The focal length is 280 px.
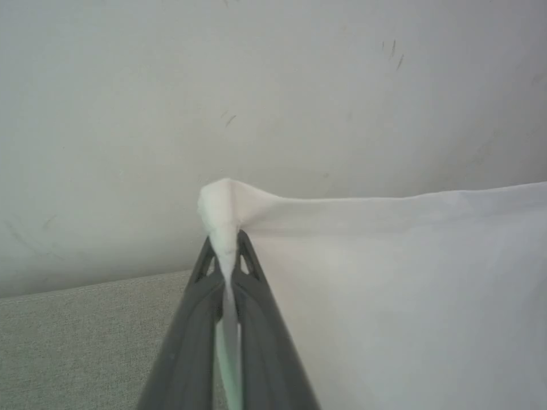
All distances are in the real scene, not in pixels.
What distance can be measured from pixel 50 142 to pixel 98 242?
15.7 centimetres

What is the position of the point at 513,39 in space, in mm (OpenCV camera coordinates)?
(260, -180, 319)

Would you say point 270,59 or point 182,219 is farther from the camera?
point 182,219

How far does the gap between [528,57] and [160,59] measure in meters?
0.412

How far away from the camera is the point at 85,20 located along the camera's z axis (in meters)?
0.185

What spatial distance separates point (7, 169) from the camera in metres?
0.241

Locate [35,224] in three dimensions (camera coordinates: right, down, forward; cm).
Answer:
(-28.2, 2.3, 29.6)

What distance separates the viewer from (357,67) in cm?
28.6

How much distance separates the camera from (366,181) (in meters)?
0.419

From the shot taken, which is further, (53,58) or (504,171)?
(504,171)

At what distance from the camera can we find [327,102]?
30.4cm

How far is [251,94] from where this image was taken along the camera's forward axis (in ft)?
0.887

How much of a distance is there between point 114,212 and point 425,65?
38.5cm

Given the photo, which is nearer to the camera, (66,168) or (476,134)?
(66,168)

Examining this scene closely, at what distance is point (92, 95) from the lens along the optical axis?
223 millimetres

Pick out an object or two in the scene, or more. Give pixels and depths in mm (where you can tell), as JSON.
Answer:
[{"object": "white hem", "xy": [221, 205]}, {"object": "pale wall", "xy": [158, 114], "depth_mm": 254}]

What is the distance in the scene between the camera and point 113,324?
0.235 m

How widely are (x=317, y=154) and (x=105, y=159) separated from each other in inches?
9.49
